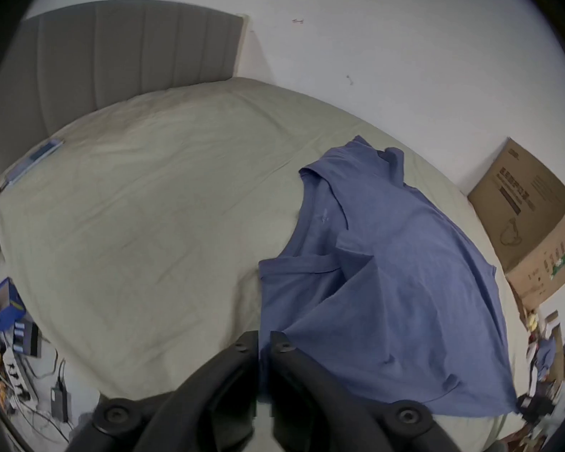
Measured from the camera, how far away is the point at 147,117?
0.343 meters

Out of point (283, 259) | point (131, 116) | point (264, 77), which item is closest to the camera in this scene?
point (283, 259)

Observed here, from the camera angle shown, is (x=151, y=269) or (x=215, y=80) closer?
(x=151, y=269)

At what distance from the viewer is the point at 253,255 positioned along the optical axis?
0.643ft

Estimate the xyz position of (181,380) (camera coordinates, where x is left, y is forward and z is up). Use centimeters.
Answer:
(7.1, 10.4, -11.0)

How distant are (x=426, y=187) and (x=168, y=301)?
715 mm

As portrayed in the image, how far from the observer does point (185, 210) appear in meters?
0.207

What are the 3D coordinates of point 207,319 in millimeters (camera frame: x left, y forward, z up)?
(59, 142, -74)

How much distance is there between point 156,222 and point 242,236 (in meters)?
0.093

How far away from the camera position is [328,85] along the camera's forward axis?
0.874m

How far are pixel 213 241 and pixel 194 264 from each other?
0.103 ft

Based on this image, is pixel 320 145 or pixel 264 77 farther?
pixel 264 77

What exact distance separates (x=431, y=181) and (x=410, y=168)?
0.403 ft

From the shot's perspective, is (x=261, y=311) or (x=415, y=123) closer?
(x=261, y=311)

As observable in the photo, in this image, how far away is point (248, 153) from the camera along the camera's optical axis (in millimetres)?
322

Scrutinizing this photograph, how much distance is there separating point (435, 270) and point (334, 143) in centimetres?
36.2

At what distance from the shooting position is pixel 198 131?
0.337 metres

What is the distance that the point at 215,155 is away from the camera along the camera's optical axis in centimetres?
29.4

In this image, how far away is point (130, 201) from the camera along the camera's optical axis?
0.629 feet

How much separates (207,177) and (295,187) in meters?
0.124

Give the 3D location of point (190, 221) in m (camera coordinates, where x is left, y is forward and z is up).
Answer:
(0.096, 0.198, 0.006)

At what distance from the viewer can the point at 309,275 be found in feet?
0.634

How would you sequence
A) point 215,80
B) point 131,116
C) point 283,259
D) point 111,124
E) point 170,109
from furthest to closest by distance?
point 215,80 > point 170,109 > point 131,116 > point 111,124 > point 283,259
